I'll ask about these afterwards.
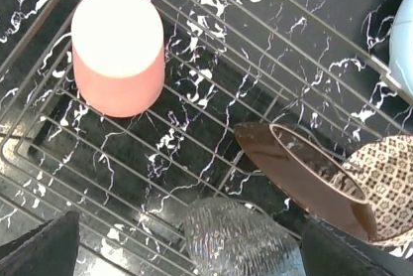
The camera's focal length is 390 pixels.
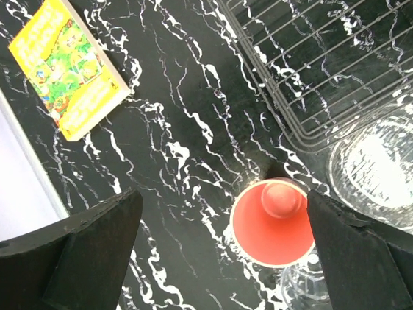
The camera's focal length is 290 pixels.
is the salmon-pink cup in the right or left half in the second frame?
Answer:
right
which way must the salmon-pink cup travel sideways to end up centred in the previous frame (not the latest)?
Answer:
right
